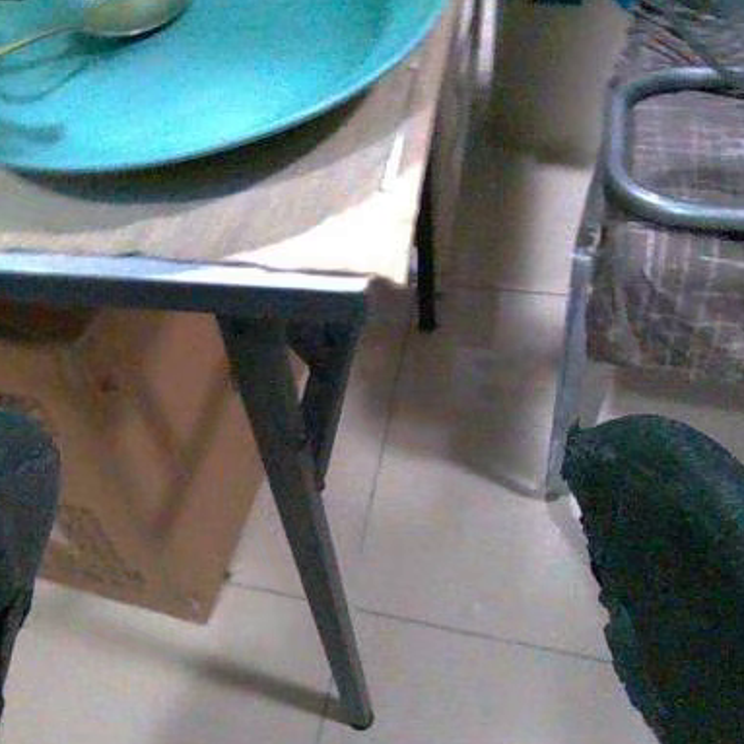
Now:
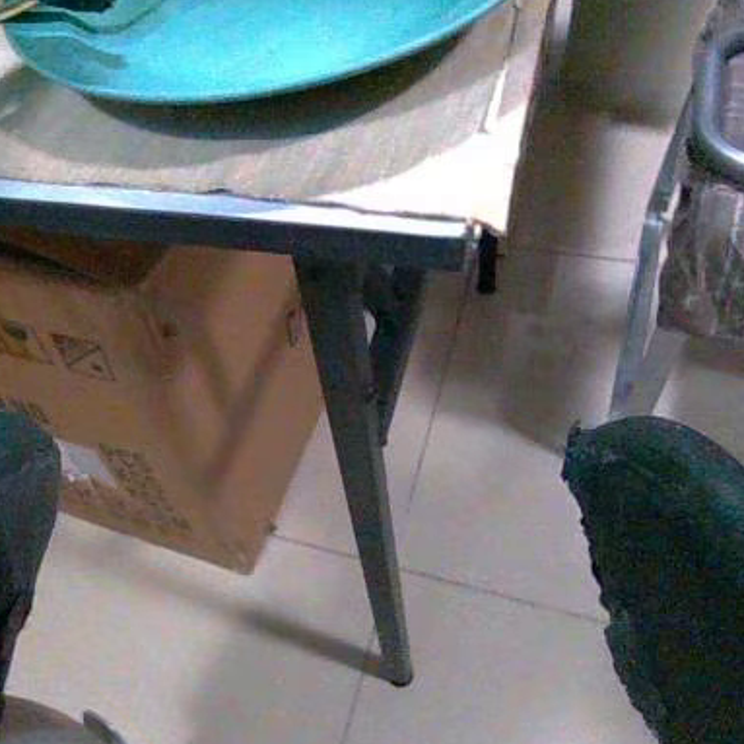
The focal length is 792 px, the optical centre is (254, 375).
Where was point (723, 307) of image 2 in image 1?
[645, 338]
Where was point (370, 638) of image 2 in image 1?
[327, 682]
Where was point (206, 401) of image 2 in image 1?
[151, 452]
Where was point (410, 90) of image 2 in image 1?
[314, 152]
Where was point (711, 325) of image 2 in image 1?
[635, 355]
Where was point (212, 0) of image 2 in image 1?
[125, 71]
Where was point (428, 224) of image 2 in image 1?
[331, 280]
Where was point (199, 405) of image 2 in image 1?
[143, 456]
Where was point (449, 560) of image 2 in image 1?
[403, 598]
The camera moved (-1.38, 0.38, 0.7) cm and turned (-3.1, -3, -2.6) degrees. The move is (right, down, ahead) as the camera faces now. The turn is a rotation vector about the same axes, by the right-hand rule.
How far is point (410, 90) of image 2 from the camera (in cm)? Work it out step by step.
Match in image 1: (314, 152)
Lens distortion: small
With the camera's turn undone = (314, 152) rotated by (3.1, 3, 2.6) degrees = (369, 108)
Shift in x = 369 - 410 = -41 px
Pixels from centre = 369 - 254 = 115 px
Depth = (focal length × move right - pixels from centre × move ahead) / shift = (792 × (-1.38) - 115 × 0.7) / (-41) = (-1092.96 - 80.5) / (-41) = -1173.46 / (-41) = 28.6 cm
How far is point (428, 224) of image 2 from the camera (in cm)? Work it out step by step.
Match in image 1: (331, 280)
Lens distortion: small
With the camera's turn undone = (331, 280) rotated by (3.1, 3, 2.6) degrees = (379, 240)
Shift in x = 379 - 428 = -49 px
Pixels from centre = 379 - 254 = 125 px
Depth = (focal length × move right - pixels from centre × move ahead) / shift = (792 × (-1.38) - 125 × 0.7) / (-49) = (-1092.96 - 87.5) / (-49) = -1180.46 / (-49) = 24.1 cm
